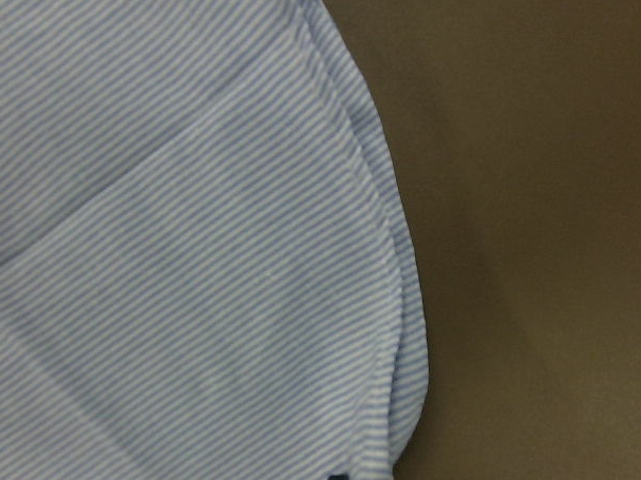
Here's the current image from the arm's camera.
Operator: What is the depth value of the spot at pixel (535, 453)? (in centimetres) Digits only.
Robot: 16.1
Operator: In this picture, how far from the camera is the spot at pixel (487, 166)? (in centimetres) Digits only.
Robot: 15.4
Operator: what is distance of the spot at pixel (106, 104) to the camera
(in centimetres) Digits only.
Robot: 15.3
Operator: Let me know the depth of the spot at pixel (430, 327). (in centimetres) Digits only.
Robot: 15.9
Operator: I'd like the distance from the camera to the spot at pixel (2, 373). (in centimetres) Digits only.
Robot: 15.5
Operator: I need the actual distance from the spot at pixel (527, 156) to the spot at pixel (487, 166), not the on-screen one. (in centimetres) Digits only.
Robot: 1.3
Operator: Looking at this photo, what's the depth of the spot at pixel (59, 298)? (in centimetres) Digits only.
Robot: 15.7
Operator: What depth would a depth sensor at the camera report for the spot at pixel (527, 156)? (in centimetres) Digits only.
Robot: 15.4
